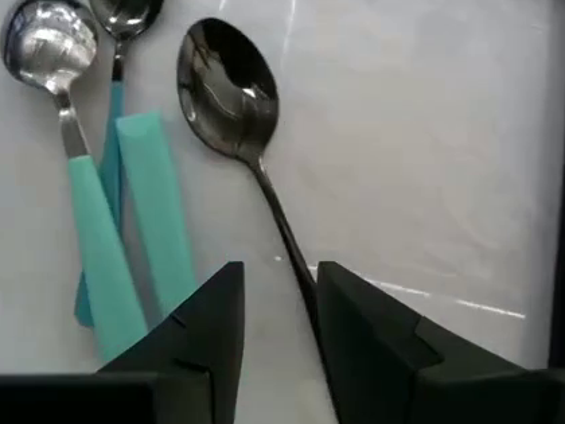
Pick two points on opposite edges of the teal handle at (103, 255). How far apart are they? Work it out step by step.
Physical size: about 1.5 cm
Edges: (82, 260), (122, 251)
Apparent size = sqrt((122 - 82)^2 + (260 - 251)^2) = 41 px
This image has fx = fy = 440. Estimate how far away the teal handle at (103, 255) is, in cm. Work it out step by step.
Depth = focal length * physical size / apparent size = 440 * 1.5 / 41 = 16.1 cm
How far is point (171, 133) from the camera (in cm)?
18.4
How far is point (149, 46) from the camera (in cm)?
18.9
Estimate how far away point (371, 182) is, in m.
0.183
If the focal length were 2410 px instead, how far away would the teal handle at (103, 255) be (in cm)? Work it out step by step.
Depth = focal length * physical size / apparent size = 2410 * 1.5 / 41 = 88.2 cm
